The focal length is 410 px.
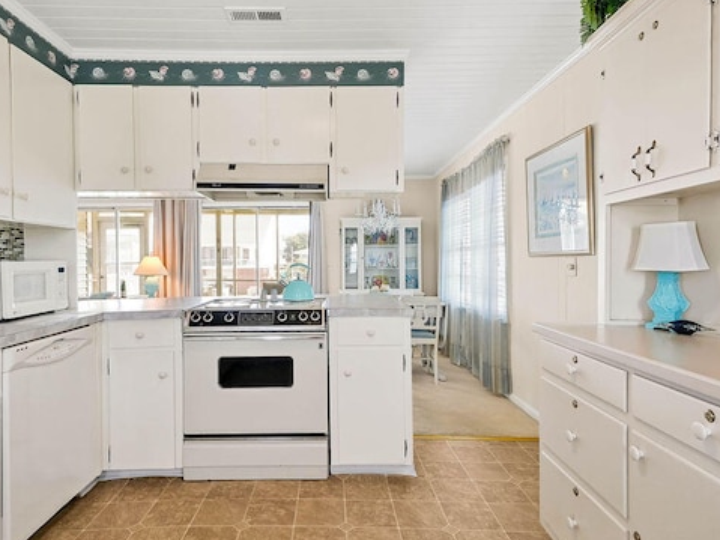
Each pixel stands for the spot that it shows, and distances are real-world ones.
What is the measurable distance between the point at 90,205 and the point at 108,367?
15.0ft

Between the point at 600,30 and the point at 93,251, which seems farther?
the point at 93,251

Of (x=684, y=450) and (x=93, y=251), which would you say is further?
(x=93, y=251)

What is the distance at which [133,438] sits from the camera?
2.35 meters

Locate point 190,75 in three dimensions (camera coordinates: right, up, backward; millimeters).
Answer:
(-1107, 1258, -2622)

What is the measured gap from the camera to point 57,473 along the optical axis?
75.9 inches

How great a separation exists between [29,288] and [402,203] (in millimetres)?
5082

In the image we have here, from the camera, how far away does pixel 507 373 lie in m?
3.87

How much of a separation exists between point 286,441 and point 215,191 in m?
1.63

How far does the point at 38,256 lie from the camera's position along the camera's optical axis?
2.51 meters

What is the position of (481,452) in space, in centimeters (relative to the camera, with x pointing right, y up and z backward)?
(80, -121, -282)

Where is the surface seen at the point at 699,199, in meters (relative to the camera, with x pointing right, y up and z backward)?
(1.38, 0.29, -1.76)

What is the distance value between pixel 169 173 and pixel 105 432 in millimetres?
1594

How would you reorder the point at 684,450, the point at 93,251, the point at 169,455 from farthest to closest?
the point at 93,251 → the point at 169,455 → the point at 684,450

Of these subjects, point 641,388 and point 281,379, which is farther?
point 281,379

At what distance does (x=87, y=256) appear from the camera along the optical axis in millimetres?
5972

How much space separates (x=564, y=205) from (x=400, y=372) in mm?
1617

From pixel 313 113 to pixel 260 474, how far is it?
224cm

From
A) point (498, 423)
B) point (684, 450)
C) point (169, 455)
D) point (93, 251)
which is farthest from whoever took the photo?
point (93, 251)

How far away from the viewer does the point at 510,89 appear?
10.9 ft

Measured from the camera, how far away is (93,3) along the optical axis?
208cm

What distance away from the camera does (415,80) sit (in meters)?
3.10

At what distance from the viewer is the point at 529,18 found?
7.62 feet
